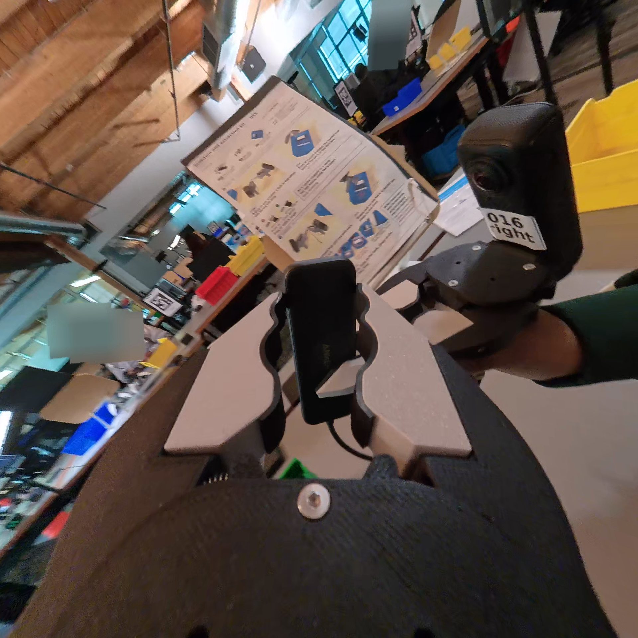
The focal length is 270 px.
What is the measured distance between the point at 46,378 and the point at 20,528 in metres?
0.940

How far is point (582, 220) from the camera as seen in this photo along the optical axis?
47.0 centimetres

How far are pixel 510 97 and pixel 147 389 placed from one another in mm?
4209

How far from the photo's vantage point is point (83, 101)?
3.932 meters

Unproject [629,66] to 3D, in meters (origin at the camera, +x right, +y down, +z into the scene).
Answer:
(2.101, -1.707, 1.813)

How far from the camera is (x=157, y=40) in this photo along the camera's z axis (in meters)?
4.070

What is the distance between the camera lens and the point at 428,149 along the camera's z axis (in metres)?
2.507

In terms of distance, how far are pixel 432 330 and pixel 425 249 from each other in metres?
0.638

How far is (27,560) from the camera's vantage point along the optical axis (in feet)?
7.289

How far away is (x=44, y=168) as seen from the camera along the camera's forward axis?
3.940 metres

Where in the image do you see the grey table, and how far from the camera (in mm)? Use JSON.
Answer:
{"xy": [552, 449], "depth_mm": 307}

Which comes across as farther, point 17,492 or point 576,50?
point 576,50

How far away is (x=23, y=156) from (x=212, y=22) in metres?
3.245

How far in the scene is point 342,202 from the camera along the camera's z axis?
0.523m

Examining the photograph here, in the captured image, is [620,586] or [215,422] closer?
[215,422]

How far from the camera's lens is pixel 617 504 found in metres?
0.253

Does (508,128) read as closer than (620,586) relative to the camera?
Yes

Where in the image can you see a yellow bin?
(607, 152)

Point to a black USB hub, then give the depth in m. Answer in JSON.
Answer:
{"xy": [321, 331], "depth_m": 0.154}

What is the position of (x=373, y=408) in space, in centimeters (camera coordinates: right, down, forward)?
(1.5, 2.4, 7.2)

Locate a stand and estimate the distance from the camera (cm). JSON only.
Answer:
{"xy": [310, 179], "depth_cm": 52.8}
